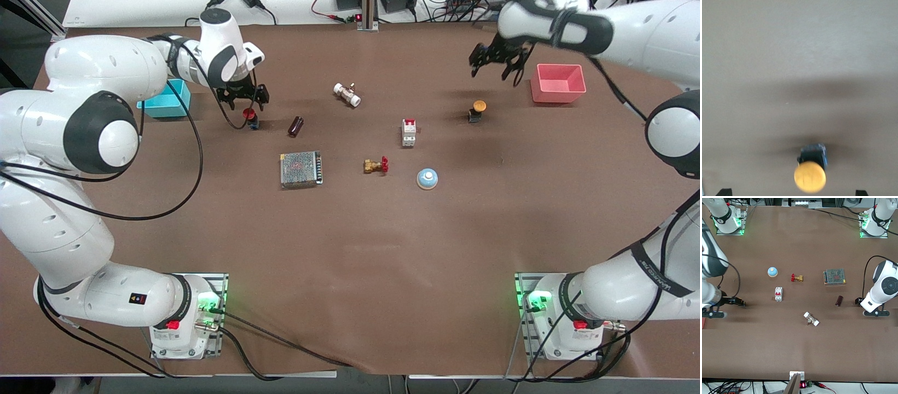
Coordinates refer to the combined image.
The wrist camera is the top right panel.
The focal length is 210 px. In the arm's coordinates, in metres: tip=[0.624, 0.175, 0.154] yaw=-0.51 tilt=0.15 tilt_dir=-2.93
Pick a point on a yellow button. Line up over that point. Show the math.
Yellow button: at (809, 176)
Spot straight below the gripper: (813, 135)
Error right in the picture ≈ 0.001 m
Error up in the picture ≈ -0.029 m
Picture right, in the arm's axes = (cos(yaw), sin(yaw)) = (cos(-0.51), sin(-0.51)) = (0.873, -0.488)
Picture up, in the arm's axes = (-sin(yaw), cos(yaw)) = (0.488, 0.873)
Move = error right * picture right + error up * picture up = 0.001 * (0.873, -0.488) + (-0.029) * (0.488, 0.873) = (-0.013, -0.026) m
Target = tip + move = (0.624, 0.175) + (-0.013, -0.026) = (0.611, 0.149) m
Distance to move = sqrt((-0.013)^2 + (-0.026)^2) = 0.029 m
Lined up already (within 0.02 m)? 0.029 >= 0.02, so no
